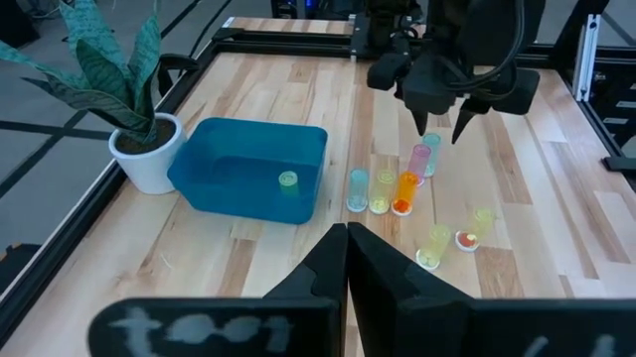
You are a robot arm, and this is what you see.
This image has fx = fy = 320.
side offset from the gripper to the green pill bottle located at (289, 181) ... Left by 47 mm.
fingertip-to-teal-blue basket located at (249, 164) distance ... 396 mm.
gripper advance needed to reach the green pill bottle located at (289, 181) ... 262 mm.
